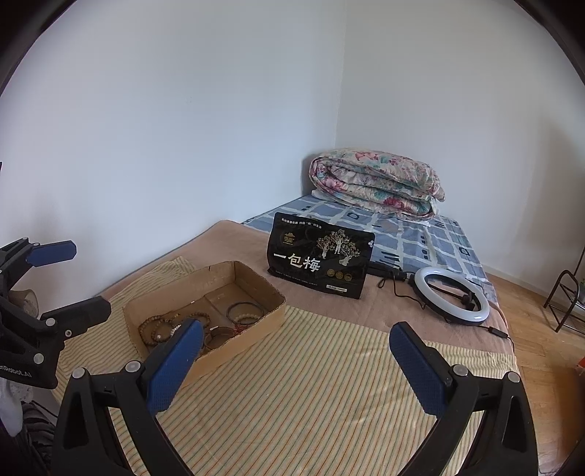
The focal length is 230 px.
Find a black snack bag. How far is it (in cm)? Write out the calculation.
Position in the image: (313, 253)
Endpoints: (268, 243), (366, 267)
Span in pixels = sqrt((366 - 268)**2 + (267 - 243)**2) = 101 px
True span ~ 23.2 cm
Depth = focal length * true span / span in pixels = 230 * 23.2 / 101 = 52.8 cm
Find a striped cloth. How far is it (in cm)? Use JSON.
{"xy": [317, 399], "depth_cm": 27.8}
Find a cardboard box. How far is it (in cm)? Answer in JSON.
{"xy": [210, 290], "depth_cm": 45.1}
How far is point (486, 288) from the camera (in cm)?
57.2
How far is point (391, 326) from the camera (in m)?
0.423
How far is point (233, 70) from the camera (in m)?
0.542
